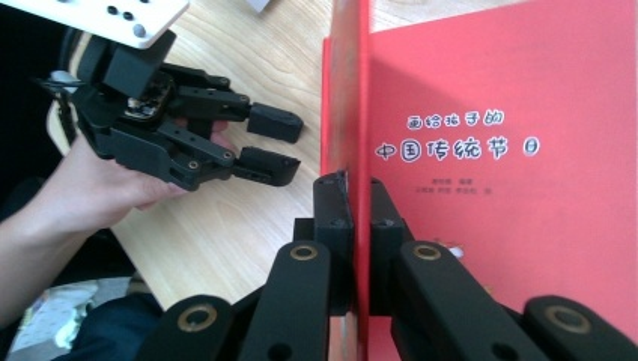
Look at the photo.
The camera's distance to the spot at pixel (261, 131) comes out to 25.1 centimeters.
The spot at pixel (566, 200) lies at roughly 18.2 centimeters from the camera.
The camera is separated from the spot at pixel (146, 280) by 33.7 centimeters.
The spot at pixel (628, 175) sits 17.1 centimeters from the camera.
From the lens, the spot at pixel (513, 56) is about 19.5 centimeters away.
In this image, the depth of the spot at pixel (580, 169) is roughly 18.0 centimeters.
